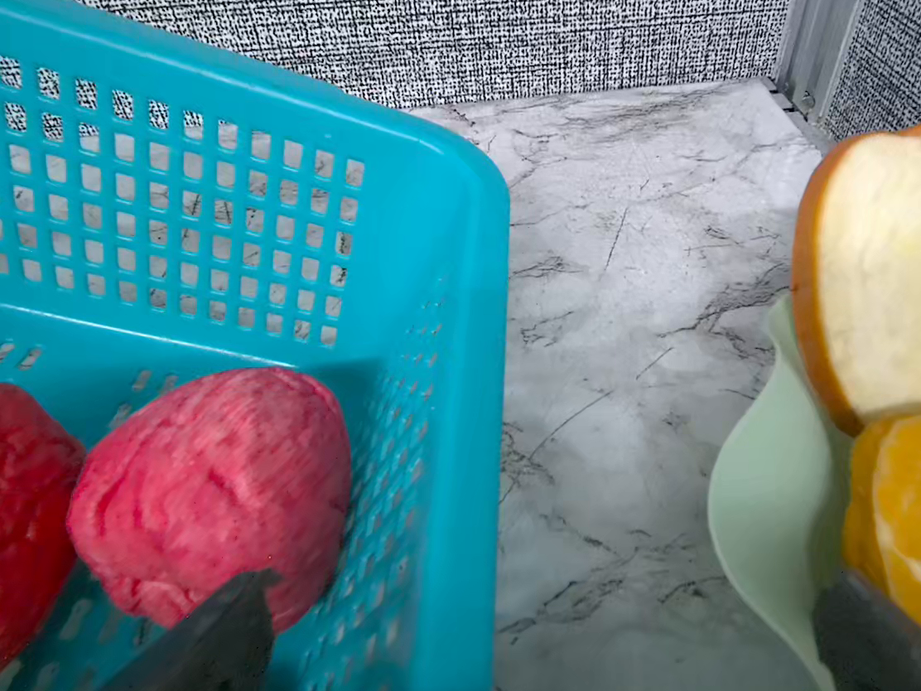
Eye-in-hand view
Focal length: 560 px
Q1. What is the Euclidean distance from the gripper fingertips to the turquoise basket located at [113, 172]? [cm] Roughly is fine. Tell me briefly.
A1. Estimated at 18 cm.

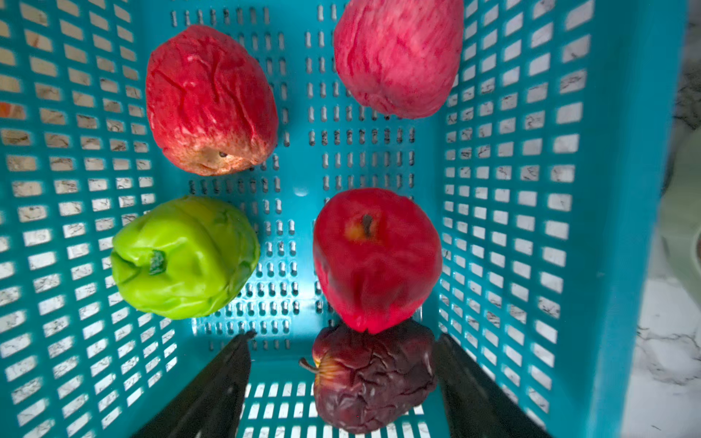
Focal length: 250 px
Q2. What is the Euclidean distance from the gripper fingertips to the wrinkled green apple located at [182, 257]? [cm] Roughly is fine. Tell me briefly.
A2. Estimated at 10 cm.

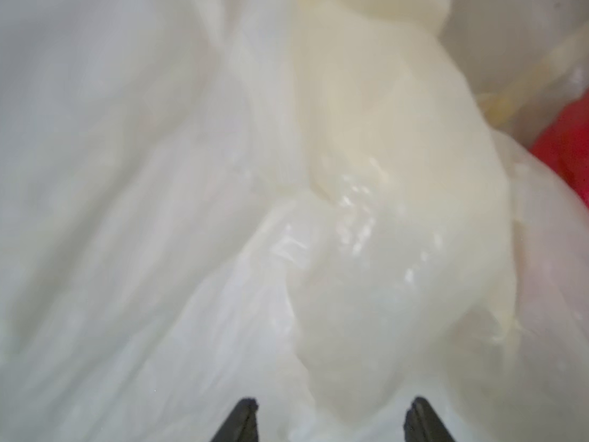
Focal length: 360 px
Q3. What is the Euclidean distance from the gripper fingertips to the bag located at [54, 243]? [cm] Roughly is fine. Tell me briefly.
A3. Estimated at 17 cm.

